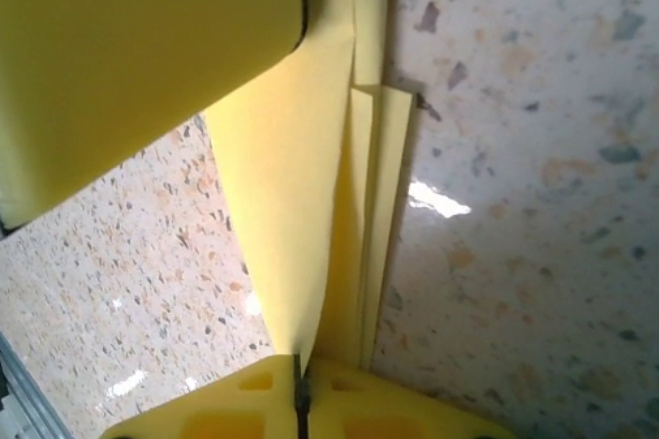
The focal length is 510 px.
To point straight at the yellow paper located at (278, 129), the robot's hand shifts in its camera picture up.
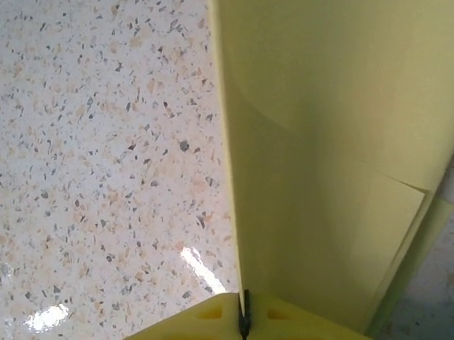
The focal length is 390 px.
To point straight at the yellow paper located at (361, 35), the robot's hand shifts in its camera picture up.
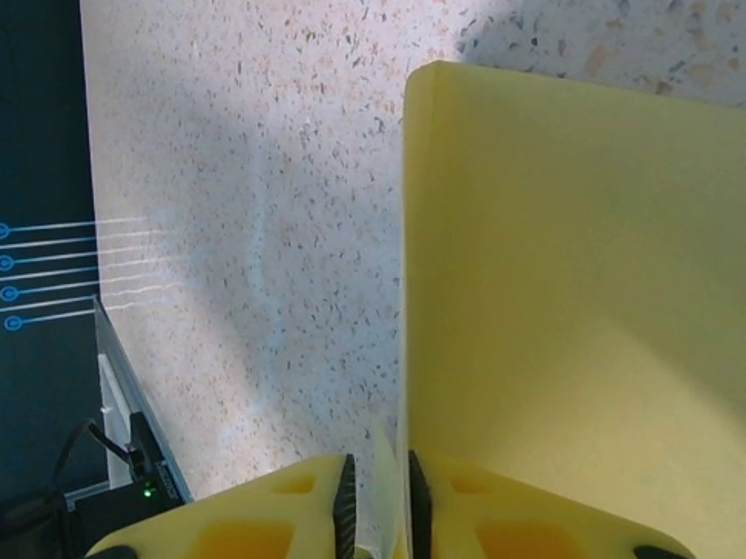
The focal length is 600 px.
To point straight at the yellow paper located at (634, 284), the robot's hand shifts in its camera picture up.
